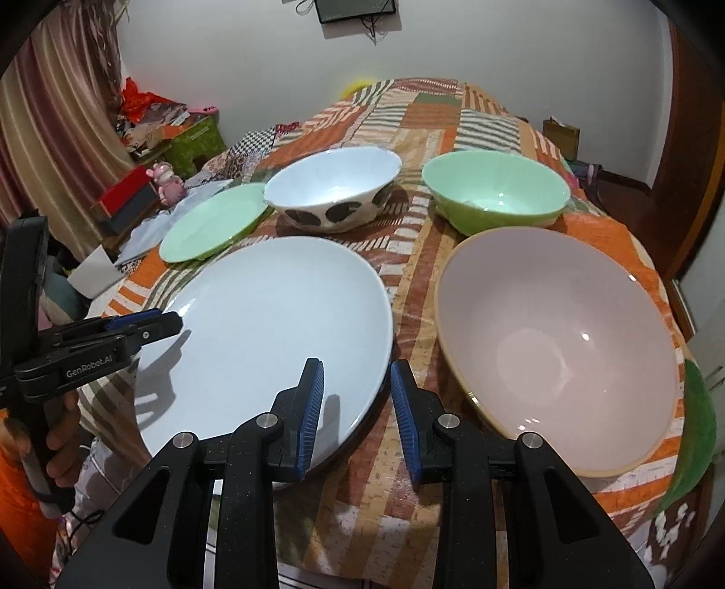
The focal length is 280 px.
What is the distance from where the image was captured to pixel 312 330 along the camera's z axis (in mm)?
152

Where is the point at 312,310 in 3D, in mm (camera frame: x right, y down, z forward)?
(-24, 6, 159)

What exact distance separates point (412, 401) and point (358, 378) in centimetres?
4.1

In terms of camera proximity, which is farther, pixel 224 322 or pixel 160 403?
pixel 224 322

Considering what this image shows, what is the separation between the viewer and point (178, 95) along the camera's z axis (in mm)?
1254

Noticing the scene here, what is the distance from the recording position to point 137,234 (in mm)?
744

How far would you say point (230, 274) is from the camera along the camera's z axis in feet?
0.64

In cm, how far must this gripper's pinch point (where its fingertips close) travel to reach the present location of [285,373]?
3.9

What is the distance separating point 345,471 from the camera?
114 mm

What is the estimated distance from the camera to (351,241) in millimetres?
245

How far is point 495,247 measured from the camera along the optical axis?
156mm

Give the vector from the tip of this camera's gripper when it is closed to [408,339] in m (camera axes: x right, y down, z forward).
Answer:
(0.031, -0.014, 0.035)

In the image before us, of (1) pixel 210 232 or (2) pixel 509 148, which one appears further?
(2) pixel 509 148

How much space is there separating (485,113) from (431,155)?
0.23m

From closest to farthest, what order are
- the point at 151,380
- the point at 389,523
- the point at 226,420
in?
1. the point at 389,523
2. the point at 226,420
3. the point at 151,380

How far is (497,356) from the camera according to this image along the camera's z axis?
14.7 centimetres

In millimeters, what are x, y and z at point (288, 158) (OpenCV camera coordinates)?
(-119, -258, 452)

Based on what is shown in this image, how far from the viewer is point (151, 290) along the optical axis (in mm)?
284

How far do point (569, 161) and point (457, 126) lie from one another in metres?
1.16

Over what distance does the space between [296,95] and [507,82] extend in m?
1.22

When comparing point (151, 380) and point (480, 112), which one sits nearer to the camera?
point (151, 380)

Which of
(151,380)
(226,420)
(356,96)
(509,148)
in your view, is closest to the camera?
(226,420)

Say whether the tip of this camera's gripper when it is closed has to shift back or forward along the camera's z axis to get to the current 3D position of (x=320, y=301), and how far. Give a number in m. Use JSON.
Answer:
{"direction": "forward", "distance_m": 0.031}

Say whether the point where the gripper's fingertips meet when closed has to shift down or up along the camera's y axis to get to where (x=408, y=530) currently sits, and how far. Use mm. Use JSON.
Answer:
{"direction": "down", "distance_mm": 63}

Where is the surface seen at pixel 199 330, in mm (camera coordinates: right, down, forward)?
(-108, 21, 174)

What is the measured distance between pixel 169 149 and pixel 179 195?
1.961 ft

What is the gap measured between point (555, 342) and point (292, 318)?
16.7 centimetres
